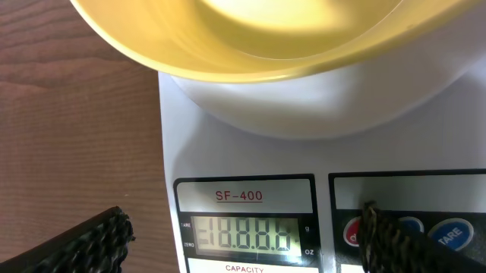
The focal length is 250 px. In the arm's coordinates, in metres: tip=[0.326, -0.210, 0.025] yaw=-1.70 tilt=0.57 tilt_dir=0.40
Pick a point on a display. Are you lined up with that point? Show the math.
Display: at (244, 234)
Going straight down, the gripper lands at: (253, 213)
Gap right in the picture ~ -0.005 m
Gap up in the picture ~ -0.011 m
Picture right, in the arm's axes = (cos(yaw), sin(yaw)) = (cos(-1.70), sin(-1.70)) = (-0.129, -0.992)
Picture up, in the arm's axes = (-sin(yaw), cos(yaw)) = (0.992, -0.129)
Move = gap right * picture right + gap up * picture up = -0.005 * (-0.129, -0.992) + (-0.011) * (0.992, -0.129) = (-0.010, 0.006) m
New position = tip + move = (0.326, -0.210) + (-0.010, 0.006) = (0.316, -0.204) m
Distance to move = sqrt((-0.010)**2 + 0.006**2) = 0.012 m
Lined up (within 0.02 m)? 0.012 < 0.02, so yes
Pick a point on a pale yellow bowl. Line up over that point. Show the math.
Pale yellow bowl: at (222, 41)
Going straight down, the gripper lands at: (253, 213)
Gap right in the picture ~ -0.008 m
Gap up in the picture ~ 0.072 m
Picture right, in the arm's axes = (cos(yaw), sin(yaw)) = (cos(-1.70), sin(-1.70)) = (-0.129, -0.992)
Picture up, in the arm's axes = (-sin(yaw), cos(yaw)) = (0.992, -0.129)
Move = gap right * picture right + gap up * picture up = -0.008 * (-0.129, -0.992) + 0.072 * (0.992, -0.129) = (0.072, -0.001) m
New position = tip + move = (0.326, -0.210) + (0.072, -0.001) = (0.398, -0.211) m
Distance to move = sqrt(0.072**2 + (-0.001)**2) = 0.072 m
Already lined up (within 0.02 m)? 0.072 >= 0.02, so no
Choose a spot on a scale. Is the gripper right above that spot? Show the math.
Scale: at (269, 194)
Going straight down, the gripper lands at: (253, 213)
Gap right in the picture ~ 0.008 m
Gap up in the picture ~ 0.010 m
Picture right, in the arm's axes = (cos(yaw), sin(yaw)) = (cos(-1.70), sin(-1.70)) = (-0.129, -0.992)
Picture up, in the arm's axes = (-sin(yaw), cos(yaw)) = (0.992, -0.129)
Move = gap right * picture right + gap up * picture up = 0.008 * (-0.129, -0.992) + 0.010 * (0.992, -0.129) = (0.009, -0.009) m
New position = tip + move = (0.326, -0.210) + (0.009, -0.009) = (0.335, -0.219) m
Distance to move = sqrt(0.009**2 + (-0.009)**2) = 0.013 m
Lined up (within 0.02 m)? 0.013 < 0.02, so yes
